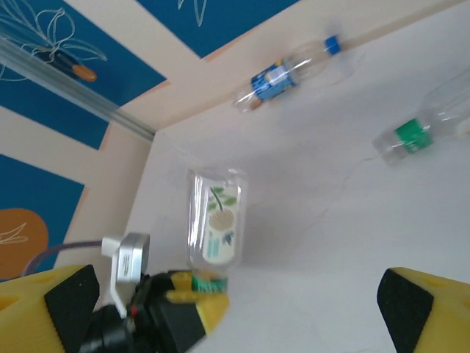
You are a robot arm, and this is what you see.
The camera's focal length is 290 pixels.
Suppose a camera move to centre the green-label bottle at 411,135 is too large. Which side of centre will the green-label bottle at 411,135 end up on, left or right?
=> left
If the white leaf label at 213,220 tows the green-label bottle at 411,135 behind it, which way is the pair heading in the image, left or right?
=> left
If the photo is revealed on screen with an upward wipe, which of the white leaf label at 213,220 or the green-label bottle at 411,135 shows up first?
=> the white leaf label
